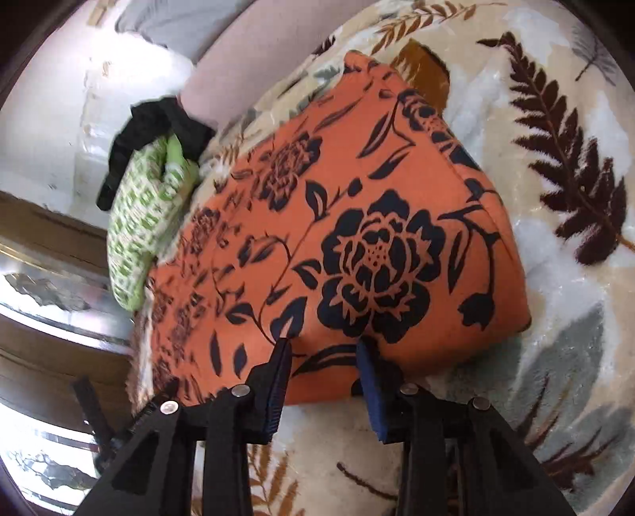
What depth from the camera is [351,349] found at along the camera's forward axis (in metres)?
0.10

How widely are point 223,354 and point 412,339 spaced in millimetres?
132

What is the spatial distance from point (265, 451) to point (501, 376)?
0.539ft

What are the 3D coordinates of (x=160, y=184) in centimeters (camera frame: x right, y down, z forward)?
(-32.6, -19.3, 38.8)

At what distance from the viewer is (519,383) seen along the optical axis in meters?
0.07

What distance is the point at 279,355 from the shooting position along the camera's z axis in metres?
0.10

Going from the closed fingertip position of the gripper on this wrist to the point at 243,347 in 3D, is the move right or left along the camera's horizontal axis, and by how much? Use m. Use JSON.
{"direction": "left", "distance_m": 0.051}

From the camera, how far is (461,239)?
0.259 feet

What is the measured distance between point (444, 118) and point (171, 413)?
8.42 inches

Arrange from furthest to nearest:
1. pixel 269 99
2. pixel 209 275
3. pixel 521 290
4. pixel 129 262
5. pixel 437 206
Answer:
1. pixel 129 262
2. pixel 269 99
3. pixel 209 275
4. pixel 437 206
5. pixel 521 290

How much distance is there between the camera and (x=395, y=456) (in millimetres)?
92

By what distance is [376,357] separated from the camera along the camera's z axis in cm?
9.1

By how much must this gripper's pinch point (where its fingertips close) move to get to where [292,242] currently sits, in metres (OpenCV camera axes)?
(-0.019, -0.059, 0.019)

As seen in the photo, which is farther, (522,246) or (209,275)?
(209,275)

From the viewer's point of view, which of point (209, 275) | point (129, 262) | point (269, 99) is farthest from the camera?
point (129, 262)

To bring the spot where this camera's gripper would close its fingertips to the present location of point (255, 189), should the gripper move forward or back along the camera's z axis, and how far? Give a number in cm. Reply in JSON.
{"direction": "forward", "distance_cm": 8.7}

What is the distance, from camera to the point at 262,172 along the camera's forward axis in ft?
0.72

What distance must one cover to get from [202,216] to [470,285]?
345mm

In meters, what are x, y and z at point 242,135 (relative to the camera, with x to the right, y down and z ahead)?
(-0.140, -0.253, 0.359)

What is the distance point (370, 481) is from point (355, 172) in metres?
0.17

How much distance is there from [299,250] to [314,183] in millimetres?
46

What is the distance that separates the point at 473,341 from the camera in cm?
7.4

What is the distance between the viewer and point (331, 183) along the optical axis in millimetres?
137

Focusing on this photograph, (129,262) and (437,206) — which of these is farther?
(129,262)

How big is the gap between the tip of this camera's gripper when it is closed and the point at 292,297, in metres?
0.03

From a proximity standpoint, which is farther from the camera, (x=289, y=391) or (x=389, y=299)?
(x=289, y=391)

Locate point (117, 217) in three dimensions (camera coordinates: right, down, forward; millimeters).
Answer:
(-504, -153, 429)
